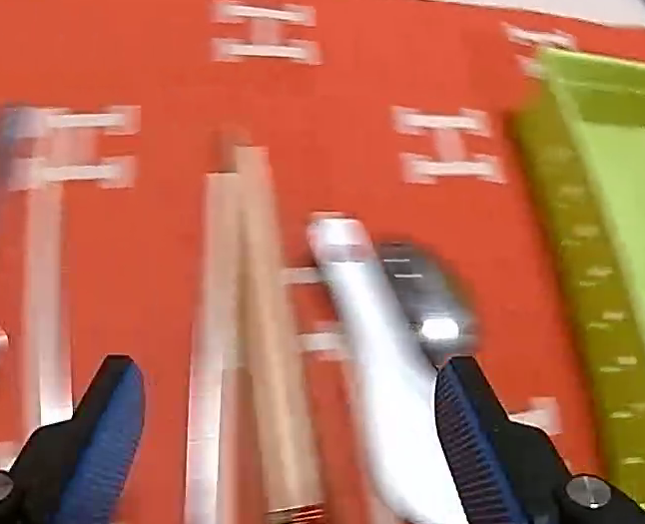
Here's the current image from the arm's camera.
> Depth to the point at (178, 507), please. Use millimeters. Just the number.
199
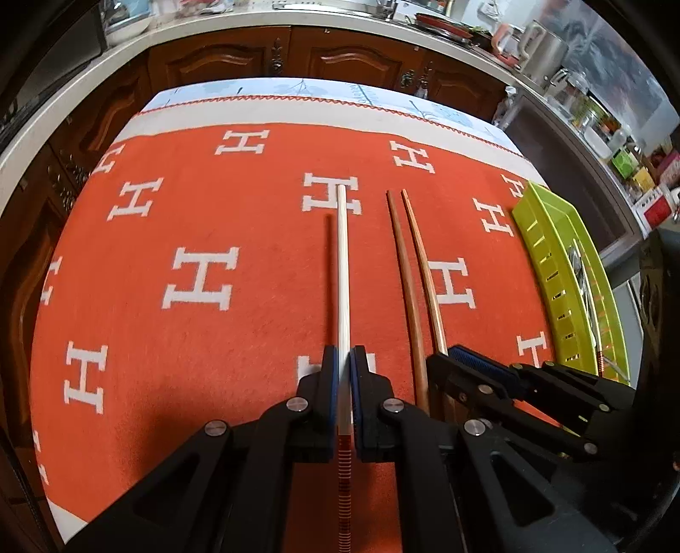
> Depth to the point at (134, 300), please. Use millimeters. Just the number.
136
